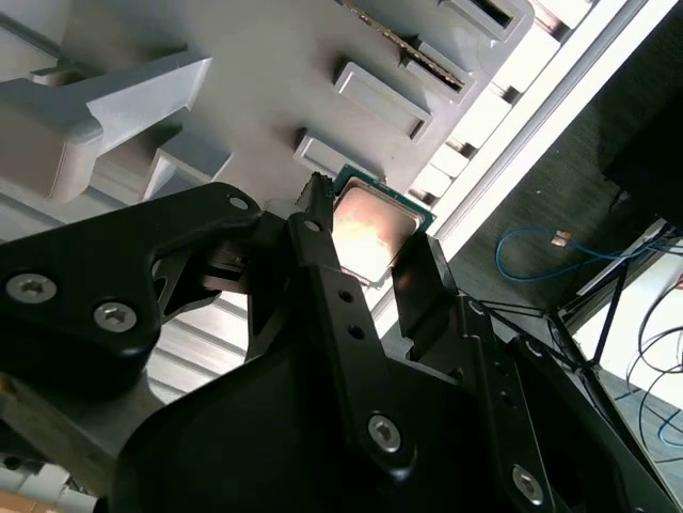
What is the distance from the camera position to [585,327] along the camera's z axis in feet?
4.041

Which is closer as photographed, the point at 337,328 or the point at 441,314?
the point at 337,328

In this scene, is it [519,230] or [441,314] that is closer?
[441,314]

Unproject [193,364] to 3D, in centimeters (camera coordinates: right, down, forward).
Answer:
(-13.2, 10.0, 37.8)

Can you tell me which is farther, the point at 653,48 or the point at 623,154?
the point at 623,154

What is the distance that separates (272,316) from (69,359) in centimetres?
4.6

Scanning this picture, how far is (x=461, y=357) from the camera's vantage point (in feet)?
0.332

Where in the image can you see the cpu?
(372,228)

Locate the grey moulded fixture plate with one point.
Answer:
(266,64)

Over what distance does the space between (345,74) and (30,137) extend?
0.156 meters

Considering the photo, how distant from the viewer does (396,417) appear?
69 millimetres

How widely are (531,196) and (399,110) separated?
1069 millimetres

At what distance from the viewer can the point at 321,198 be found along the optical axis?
13.3 centimetres

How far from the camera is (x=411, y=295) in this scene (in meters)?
0.141

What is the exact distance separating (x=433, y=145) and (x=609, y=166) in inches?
42.90

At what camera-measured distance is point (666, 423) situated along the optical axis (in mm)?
1640

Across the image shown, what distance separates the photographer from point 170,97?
214 millimetres

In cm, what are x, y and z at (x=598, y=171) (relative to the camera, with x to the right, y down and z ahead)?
(69.6, -22.0, 113.1)

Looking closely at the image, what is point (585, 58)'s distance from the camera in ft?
0.787
